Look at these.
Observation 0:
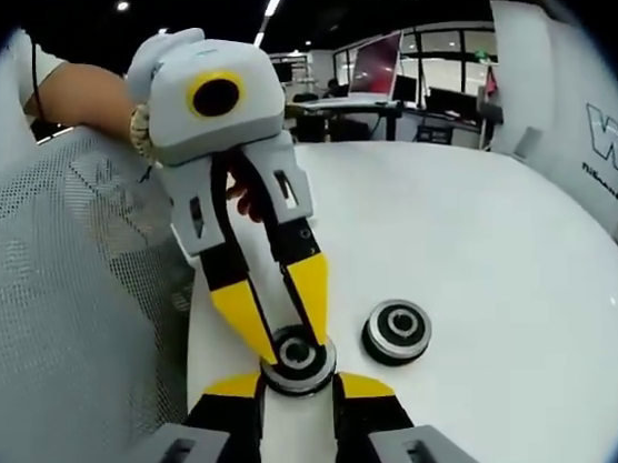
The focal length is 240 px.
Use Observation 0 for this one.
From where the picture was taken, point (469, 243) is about 22 cm away.
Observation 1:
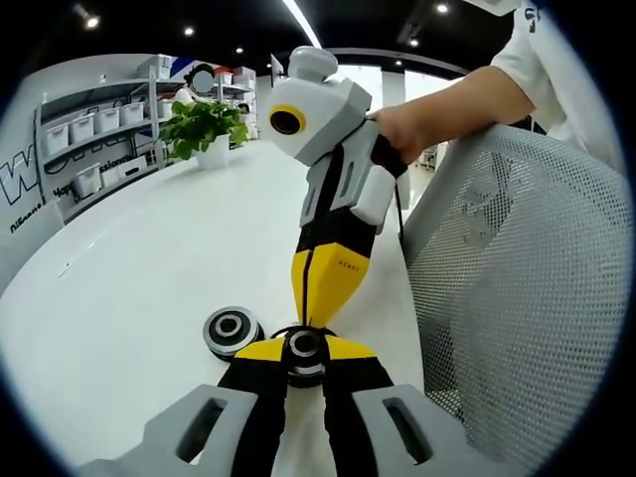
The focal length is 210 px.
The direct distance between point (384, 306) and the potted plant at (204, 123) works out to 78 cm.
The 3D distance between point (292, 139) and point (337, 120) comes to 4 cm.
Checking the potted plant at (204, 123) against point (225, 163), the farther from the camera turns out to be point (225, 163).
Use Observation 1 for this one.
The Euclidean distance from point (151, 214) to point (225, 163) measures 46 cm.
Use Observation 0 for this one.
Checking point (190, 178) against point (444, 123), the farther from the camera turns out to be point (444, 123).
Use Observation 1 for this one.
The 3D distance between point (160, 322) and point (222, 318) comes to 8 cm.
